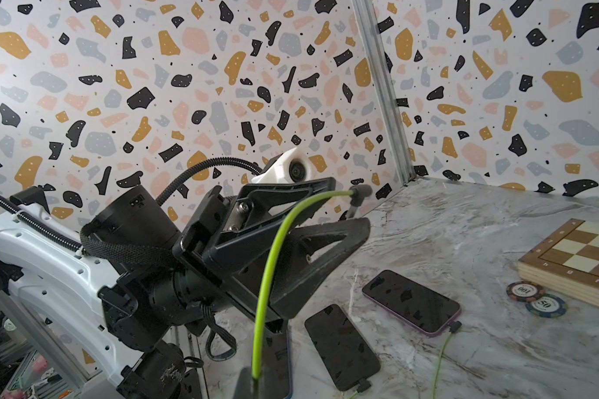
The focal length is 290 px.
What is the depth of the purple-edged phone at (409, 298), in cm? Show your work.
True size ≈ 13.7 cm
Edges: (375, 277), (448, 322)
Size in pixels = √((448 - 375)² + (322 - 277)²) = 86 px
Depth = focal length · true size / size in pixels = 290 · 13.7 / 86 = 46.2 cm
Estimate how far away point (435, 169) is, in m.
0.80
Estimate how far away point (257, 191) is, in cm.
20.4
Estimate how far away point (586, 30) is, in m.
0.44
